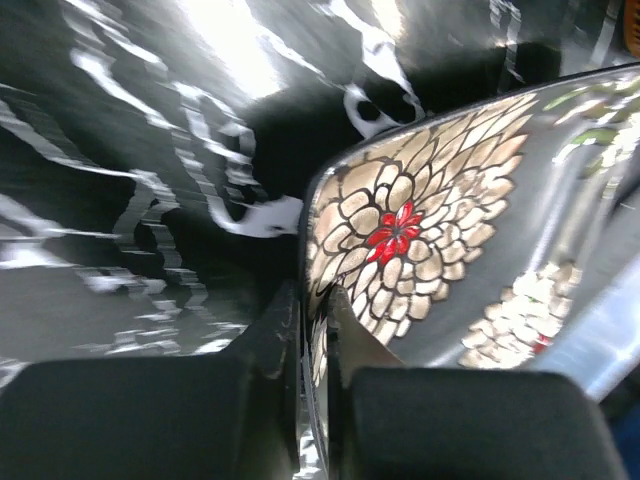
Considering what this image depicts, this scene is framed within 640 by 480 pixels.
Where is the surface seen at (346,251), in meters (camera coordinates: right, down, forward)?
(0.009, 0.003, 0.142)

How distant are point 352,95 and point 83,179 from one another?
0.268 ft

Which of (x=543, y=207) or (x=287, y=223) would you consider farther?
(x=543, y=207)

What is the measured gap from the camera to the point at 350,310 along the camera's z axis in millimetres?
115

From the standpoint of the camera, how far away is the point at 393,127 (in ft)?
0.46

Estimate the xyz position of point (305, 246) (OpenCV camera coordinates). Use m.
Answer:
(-0.005, 0.001, 0.128)

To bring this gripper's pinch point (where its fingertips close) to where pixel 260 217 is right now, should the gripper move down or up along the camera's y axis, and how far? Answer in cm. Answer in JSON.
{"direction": "up", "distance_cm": 2.8}

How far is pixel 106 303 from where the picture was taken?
0.12 meters

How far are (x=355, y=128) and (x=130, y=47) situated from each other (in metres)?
0.07

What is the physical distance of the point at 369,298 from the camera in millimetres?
164

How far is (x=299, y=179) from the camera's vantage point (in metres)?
0.13

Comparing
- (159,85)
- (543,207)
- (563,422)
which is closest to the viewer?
(563,422)

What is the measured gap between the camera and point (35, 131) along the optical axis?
3.44 inches

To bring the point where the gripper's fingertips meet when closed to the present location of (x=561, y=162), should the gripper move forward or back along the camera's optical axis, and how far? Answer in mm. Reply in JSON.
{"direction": "forward", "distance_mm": 42}

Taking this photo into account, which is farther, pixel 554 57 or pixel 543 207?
pixel 543 207

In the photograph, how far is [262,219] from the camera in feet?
0.43

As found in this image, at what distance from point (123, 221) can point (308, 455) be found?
17.6 centimetres

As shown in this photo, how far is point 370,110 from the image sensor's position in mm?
132

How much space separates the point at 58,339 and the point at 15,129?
6.2 cm

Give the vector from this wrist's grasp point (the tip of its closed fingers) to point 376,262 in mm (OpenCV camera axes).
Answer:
(24, -12, 7)

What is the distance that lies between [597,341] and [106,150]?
536 mm

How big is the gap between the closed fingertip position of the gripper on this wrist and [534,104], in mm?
120

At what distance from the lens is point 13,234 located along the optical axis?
95 mm

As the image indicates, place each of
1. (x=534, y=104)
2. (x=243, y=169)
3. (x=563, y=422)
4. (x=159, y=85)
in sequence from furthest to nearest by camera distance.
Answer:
(x=534, y=104)
(x=243, y=169)
(x=159, y=85)
(x=563, y=422)

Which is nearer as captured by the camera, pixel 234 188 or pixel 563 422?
pixel 563 422

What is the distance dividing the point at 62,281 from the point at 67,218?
0.064 ft

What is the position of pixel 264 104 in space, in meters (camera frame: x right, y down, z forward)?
(-0.016, -0.040, 0.112)
